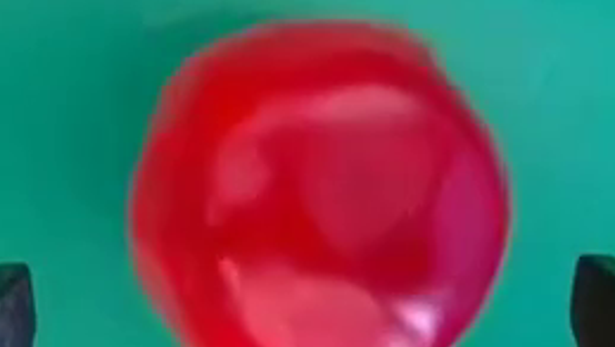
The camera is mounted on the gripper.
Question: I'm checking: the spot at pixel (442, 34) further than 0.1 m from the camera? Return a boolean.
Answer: true

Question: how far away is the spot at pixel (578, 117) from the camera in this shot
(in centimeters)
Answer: 19.0 cm

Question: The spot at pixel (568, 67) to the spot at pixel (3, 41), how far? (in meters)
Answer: 0.126 m

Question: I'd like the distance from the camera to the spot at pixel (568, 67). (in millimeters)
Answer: 187 mm

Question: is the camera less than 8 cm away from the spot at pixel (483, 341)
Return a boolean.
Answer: false

